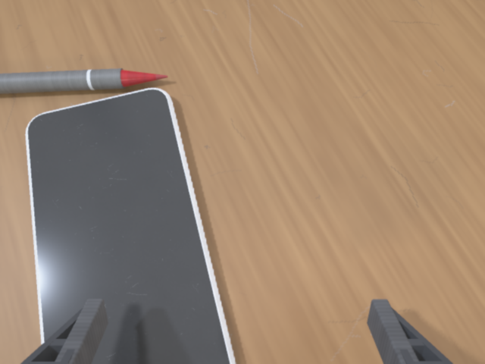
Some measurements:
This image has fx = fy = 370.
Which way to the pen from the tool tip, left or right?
Left.
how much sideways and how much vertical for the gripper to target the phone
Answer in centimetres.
Left 5 centimeters and up 1 centimeter.
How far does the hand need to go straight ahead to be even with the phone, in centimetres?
4 centimeters.
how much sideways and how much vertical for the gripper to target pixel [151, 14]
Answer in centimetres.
Left 5 centimeters and up 10 centimeters.
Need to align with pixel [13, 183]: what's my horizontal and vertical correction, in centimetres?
Left 11 centimeters and up 2 centimeters.
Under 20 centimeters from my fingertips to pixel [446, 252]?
Yes.
